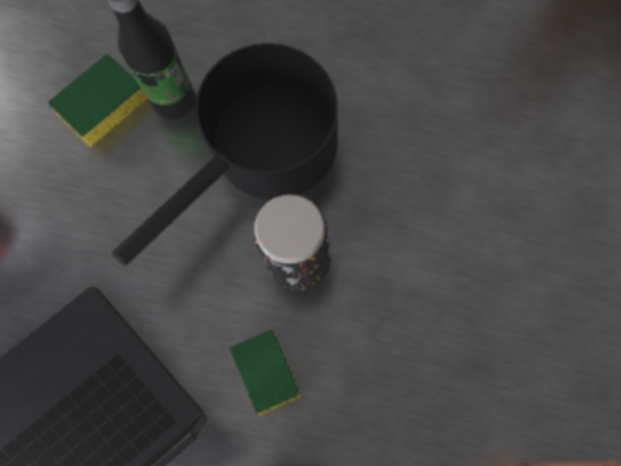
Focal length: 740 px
Q1. In the actual world, the sponge at (98,99) is how far from the pot at (256,130), in mm?
A1. 200

Q2. How far is the pot at (256,130) from where the picture was taken, in mm?
A2. 1009

Q3. Let me know the depth of the sponge at (98,99). Give it in mm.
A3. 1000

Q4. From the camera, how far is the spot at (550,414), in mm?
A4. 874

Q5. I'd like the distance from the camera to the spot at (178,204). Give it in mm.
A5. 872

Q6. I'd like the distance from the camera to the spot at (195,306). Give it in mm.
A6. 945

Q7. Please determine how far apart the spot at (169,21) and the spot at (178,204) are. Give it in mm.
A7. 325

Q8. Work out which of the spot at (48,450) and the spot at (169,21) is closer to the camera.
A8. spot at (48,450)

